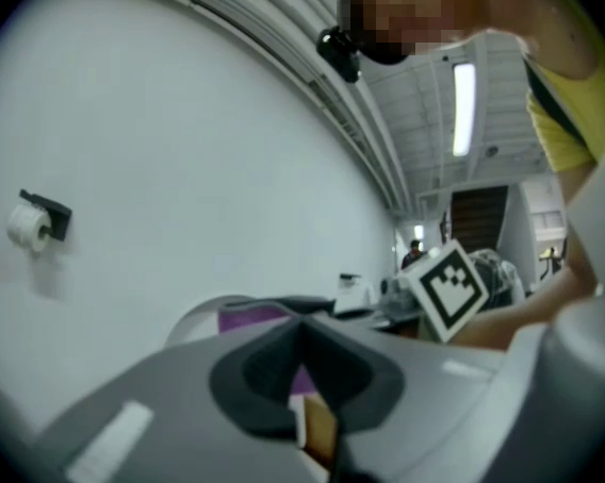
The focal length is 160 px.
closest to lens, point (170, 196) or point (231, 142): point (170, 196)
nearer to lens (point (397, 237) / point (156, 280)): point (156, 280)
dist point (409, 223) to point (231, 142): 4.60 metres
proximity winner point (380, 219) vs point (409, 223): point (380, 219)
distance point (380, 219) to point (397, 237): 1.58 metres
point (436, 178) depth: 2.31 metres
